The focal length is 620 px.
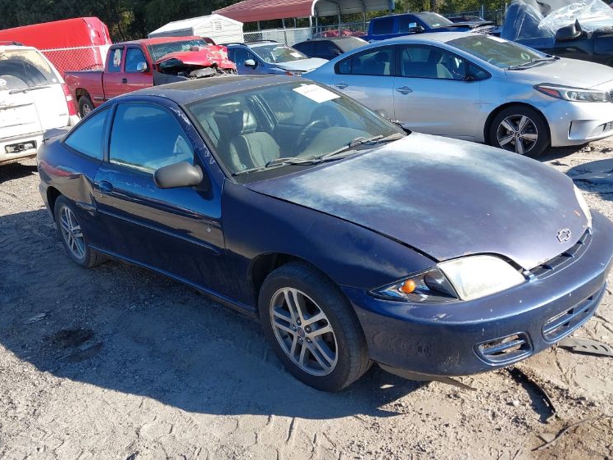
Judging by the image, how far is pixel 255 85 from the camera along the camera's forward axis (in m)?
4.35

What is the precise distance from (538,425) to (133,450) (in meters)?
1.94

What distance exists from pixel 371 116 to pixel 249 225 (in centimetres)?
159

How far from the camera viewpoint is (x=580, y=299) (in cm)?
300

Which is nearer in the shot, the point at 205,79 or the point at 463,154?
the point at 463,154

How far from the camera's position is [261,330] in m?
4.04

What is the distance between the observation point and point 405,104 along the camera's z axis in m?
8.10

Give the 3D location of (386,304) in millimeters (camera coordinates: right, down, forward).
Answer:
(360, 337, 2827)

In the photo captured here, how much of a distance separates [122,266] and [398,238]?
129 inches

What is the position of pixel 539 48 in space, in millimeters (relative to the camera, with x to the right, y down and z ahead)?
(3651, -2838, 9837)

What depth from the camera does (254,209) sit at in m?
3.40

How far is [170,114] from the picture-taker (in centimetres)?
404

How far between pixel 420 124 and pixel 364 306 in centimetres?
554

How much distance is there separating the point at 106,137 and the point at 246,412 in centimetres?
246

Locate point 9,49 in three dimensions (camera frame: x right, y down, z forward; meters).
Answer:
(-4.28, -2.60, 8.91)

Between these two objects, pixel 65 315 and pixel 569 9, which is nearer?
pixel 65 315

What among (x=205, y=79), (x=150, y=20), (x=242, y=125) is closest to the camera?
(x=242, y=125)

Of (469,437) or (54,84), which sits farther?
(54,84)

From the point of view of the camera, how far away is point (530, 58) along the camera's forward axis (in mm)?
8067

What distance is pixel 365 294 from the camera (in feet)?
9.45

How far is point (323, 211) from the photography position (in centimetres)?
318

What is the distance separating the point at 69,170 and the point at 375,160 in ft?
8.68

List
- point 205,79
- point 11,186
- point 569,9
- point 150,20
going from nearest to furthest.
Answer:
point 205,79 → point 11,186 → point 569,9 → point 150,20
